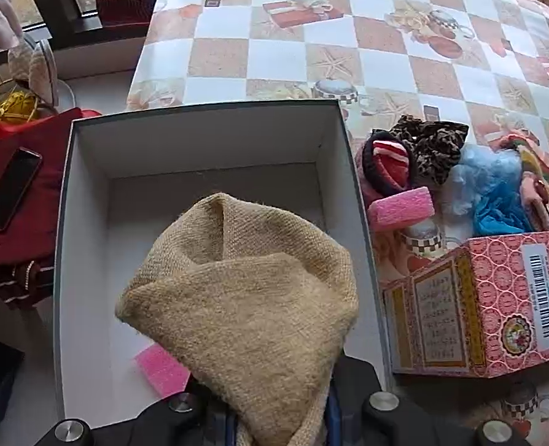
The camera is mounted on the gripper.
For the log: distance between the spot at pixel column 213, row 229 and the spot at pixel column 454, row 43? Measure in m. Somewhere around 0.497 m.
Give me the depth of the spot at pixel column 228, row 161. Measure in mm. That's 340 mm.
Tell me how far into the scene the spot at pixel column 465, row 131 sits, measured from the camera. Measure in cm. Close to 33.2 cm.
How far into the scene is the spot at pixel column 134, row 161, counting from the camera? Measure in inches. Roughly 12.5 in from the viewpoint.
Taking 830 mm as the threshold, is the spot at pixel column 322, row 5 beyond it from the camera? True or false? false
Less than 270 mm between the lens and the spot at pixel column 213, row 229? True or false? true
